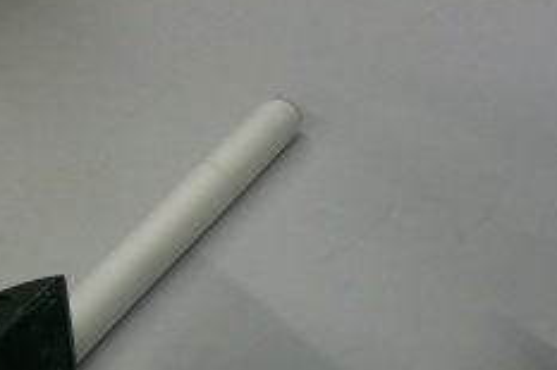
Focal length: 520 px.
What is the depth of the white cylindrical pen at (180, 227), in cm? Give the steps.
Actual size ≈ 1.3 cm
Edges: (159, 207), (195, 242)
Apparent size = √((195 - 159)² + (242 - 207)²) = 50 px
Depth = focal length × actual size / apparent size = 520 × 1.3 / 50 = 13.5 cm
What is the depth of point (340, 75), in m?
0.155
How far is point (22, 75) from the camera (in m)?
0.178
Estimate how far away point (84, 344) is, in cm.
12.2
